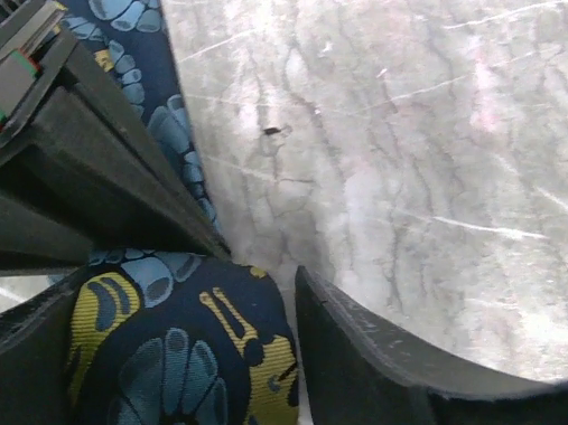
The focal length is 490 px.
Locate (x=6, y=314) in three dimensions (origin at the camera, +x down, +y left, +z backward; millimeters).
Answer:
(21, 57, -93)

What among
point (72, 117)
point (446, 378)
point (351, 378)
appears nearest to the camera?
point (446, 378)

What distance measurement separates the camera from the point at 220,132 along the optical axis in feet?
0.578

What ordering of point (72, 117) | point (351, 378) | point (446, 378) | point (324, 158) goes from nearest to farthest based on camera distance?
1. point (446, 378)
2. point (351, 378)
3. point (72, 117)
4. point (324, 158)

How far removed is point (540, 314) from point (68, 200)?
0.142m

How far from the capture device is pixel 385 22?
6.86 inches

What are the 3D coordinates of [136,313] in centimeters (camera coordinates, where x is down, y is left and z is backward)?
(2.5, 3.6, -11.3)

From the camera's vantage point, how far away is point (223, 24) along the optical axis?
18.3 cm

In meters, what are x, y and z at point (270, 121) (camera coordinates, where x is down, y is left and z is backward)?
(-0.033, 0.005, -0.174)

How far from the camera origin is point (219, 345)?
0.377 feet

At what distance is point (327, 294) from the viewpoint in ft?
0.386

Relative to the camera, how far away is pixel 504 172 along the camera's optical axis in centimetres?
16.1

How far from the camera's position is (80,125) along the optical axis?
0.378ft

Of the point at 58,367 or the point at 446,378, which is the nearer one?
the point at 446,378

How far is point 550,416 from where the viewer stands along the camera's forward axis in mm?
44

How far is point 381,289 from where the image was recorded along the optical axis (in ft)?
0.527

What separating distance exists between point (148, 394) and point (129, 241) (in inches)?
1.93

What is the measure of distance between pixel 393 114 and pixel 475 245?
5.0 centimetres

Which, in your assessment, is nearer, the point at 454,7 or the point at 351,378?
the point at 351,378

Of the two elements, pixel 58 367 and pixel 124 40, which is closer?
pixel 58 367

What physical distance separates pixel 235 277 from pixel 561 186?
0.104 m

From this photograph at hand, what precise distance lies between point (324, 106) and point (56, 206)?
0.095 metres

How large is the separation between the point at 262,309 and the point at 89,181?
0.179 feet
